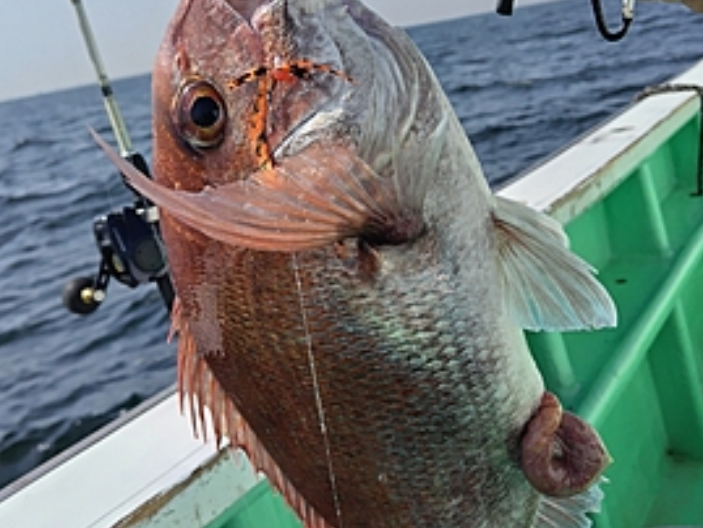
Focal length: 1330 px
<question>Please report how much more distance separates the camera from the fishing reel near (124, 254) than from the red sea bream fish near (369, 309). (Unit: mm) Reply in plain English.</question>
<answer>The fishing reel near (124, 254) sits 450 mm further back.</answer>
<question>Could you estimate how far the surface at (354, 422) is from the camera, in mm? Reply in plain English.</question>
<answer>About 572 mm.</answer>
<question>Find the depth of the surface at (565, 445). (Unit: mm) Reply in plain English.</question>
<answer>The depth is 585 mm.</answer>
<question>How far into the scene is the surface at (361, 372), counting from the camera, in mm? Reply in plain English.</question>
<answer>Looks like 568 mm.</answer>
